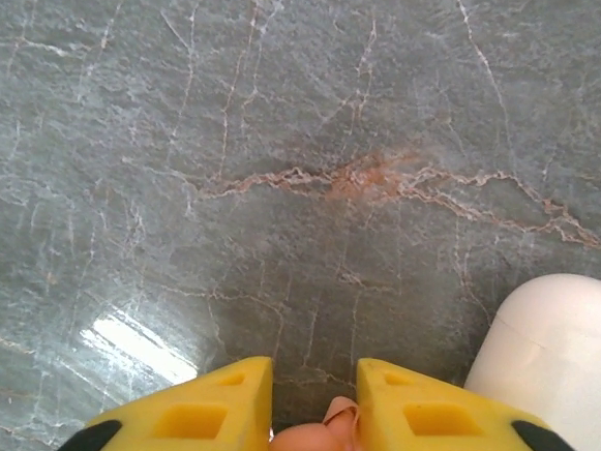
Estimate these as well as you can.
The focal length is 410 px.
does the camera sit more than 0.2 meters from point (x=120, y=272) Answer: no
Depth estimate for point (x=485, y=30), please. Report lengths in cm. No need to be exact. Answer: 8 centimeters.
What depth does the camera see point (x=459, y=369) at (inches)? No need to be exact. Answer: I'd estimate 4 inches.
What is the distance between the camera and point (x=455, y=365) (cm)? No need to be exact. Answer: Roughly 9 centimeters.
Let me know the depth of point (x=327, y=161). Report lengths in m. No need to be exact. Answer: Somewhere near 0.09 meters.
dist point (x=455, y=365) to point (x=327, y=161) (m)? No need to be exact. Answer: About 0.06 meters, straight-line.
